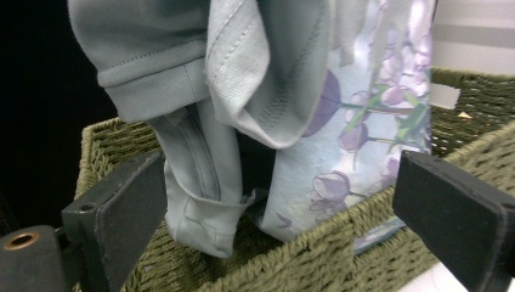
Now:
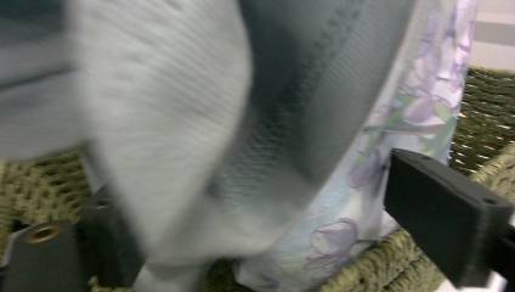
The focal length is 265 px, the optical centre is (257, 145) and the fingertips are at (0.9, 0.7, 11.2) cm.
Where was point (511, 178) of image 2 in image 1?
[490, 161]
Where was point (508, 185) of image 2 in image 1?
[492, 170]
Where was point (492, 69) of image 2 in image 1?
[491, 74]
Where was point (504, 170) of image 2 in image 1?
[479, 154]
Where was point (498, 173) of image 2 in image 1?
[471, 154]
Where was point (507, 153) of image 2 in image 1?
[479, 139]
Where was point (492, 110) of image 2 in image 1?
[493, 111]
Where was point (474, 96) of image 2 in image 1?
[477, 99]
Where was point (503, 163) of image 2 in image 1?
[475, 146]
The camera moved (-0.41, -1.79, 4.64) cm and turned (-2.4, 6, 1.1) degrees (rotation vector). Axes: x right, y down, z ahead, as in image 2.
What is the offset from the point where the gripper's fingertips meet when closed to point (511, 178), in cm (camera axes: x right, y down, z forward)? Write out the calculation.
Match in image 1: (490, 161)
Lens distortion: small
Without the rotation = (490, 161) rotated by (2.4, -6, -1.1) degrees = (445, 145)
Disparity in x = 445 - 511 = -66 px
Pixels from centre = 445 - 257 = 188 px
Depth = (focal length * move right - pixels from centre * move ahead) / disparity = (265 * (-0.41) - 188 * 4.64) / (-66) = (-108.65 - 872.32) / (-66) = -980.97 / (-66) = 14.9 cm
Right of the camera ~ 14.5 cm
Down from the camera ~ 1.8 cm
Offset = (right, down, depth) - fingertips = (14.5, 1.8, 14.9) - (0.9, 0.7, 11.2) = (13.6, 1.1, 3.7) cm
Between the fingers? no
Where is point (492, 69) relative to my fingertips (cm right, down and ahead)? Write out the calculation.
Match in image 1: (491, 74)
Lens distortion: small
Without the rotation = (491, 74) rotated by (2.4, -6, -1.1) degrees = (447, 64)
Disparity in x = 447 - 492 = -45 px
Pixels from centre = 447 - 257 = 190 px
Depth = (focal length * move right - pixels from centre * move ahead) / disparity = (265 * (-0.41) - 190 * 4.64) / (-45) = (-108.65 - 881.6) / (-45) = -990.25 / (-45) = 22.0 cm
Right of the camera ~ 19.8 cm
Down from the camera ~ -6.4 cm
Offset = (right, down, depth) - fingertips = (19.8, -6.4, 22.0) - (0.9, 0.7, 11.2) = (18.9, -7.1, 10.8) cm
Between the fingers? no
